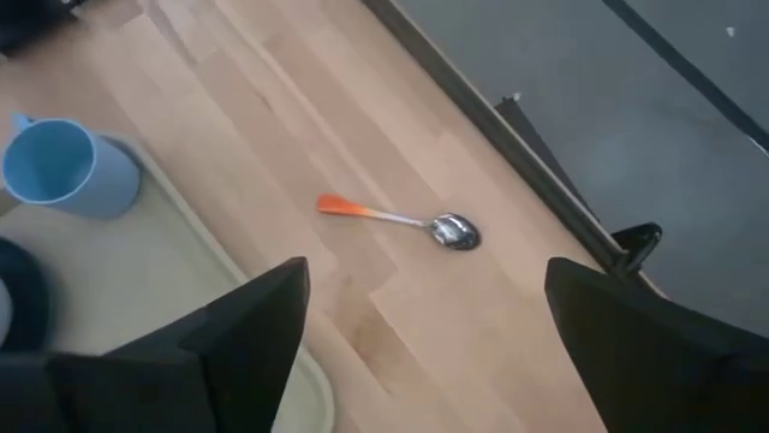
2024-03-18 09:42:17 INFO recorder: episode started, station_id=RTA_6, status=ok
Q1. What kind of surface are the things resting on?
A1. They are on a light wooden tabletop.

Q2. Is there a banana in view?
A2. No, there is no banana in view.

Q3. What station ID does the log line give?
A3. RTA_6

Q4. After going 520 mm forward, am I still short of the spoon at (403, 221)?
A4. No

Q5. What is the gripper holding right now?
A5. Nothing

